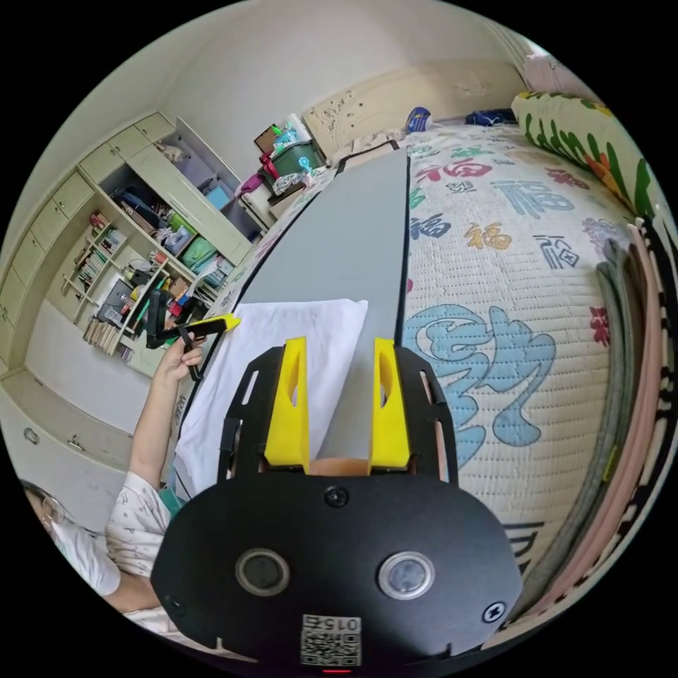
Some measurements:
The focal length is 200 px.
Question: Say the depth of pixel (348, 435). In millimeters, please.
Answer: Maybe 225 millimeters.

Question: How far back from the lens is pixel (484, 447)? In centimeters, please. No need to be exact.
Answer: It's 15 centimeters away.

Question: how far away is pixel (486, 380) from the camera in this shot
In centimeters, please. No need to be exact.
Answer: 18 centimeters or so.

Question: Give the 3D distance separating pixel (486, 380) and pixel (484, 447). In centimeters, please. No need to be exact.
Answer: About 7 centimeters apart.

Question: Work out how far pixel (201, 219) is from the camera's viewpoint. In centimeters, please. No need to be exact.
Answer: 230 centimeters.

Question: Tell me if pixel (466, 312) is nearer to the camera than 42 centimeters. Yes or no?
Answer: Yes

